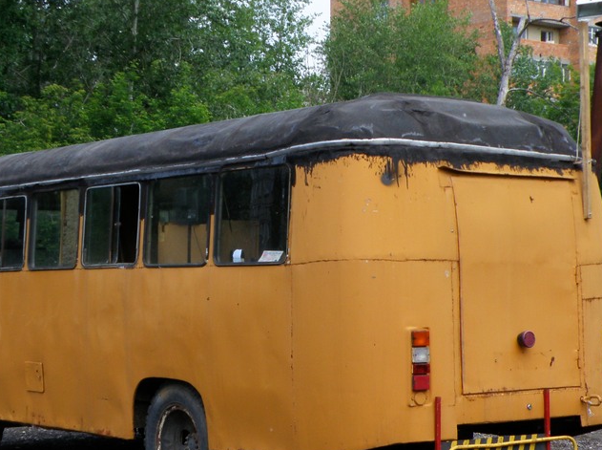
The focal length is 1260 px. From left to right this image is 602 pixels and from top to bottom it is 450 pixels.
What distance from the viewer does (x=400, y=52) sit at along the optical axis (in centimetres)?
6424

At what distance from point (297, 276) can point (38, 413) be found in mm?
4034

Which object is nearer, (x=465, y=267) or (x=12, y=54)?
(x=465, y=267)

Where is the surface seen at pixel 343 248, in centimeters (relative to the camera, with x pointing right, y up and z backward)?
(29, -16, -842)

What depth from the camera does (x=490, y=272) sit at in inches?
351

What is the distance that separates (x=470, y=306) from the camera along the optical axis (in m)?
8.77

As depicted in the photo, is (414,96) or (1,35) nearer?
(414,96)

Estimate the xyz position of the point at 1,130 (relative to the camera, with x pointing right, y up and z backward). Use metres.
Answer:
(-8.19, 2.58, -34.60)

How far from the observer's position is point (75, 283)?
11156mm

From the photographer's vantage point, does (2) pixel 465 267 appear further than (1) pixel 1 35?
No

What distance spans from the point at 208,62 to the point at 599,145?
3559 cm

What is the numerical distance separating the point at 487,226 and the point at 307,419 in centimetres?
189

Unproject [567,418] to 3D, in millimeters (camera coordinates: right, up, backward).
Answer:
(2001, -1455, -9389)

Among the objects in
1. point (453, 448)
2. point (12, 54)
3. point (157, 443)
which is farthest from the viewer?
point (12, 54)

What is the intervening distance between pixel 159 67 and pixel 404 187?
34.9 m

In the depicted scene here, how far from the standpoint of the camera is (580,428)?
941 cm

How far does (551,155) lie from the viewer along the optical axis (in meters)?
9.39

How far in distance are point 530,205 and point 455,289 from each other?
0.98 m

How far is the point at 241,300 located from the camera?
9.16m

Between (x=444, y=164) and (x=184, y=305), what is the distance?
2.37 m

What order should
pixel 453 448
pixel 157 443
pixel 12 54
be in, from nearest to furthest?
pixel 453 448, pixel 157 443, pixel 12 54

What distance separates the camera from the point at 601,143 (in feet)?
32.7

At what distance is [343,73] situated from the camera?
64.3 meters
